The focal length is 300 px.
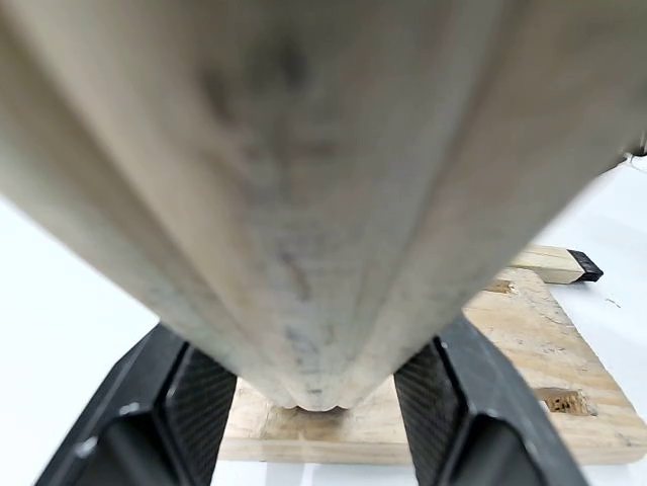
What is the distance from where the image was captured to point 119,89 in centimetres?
3.0

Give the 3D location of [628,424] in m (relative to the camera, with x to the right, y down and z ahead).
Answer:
(0.131, 0.071, 0.129)

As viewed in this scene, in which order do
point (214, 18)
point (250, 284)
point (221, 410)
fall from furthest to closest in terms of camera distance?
point (221, 410), point (250, 284), point (214, 18)

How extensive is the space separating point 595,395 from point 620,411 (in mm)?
11

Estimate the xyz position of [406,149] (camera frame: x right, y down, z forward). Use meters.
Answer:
(0.009, -0.012, 0.034)

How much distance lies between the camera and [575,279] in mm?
281

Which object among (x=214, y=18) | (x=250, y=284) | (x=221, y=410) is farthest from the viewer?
(x=221, y=410)

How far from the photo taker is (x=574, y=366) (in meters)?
0.148

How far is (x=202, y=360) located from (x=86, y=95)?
0.169ft

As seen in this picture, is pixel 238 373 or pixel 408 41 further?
pixel 238 373

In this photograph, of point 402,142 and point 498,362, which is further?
point 498,362

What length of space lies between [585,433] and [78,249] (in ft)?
0.590

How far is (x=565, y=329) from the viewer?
6.55 inches

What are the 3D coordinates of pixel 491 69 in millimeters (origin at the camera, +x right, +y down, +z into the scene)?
(16, -18, 29)

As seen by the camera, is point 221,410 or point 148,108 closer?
point 148,108

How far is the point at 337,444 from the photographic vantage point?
0.105 m

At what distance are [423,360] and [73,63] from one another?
0.234 ft

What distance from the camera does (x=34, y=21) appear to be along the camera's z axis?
26mm

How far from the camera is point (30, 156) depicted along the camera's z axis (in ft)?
0.109

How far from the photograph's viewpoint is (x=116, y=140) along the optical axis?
0.110ft

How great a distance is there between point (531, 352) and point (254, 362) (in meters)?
0.146

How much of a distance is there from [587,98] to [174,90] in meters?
0.041

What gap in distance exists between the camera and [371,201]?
0.124 feet
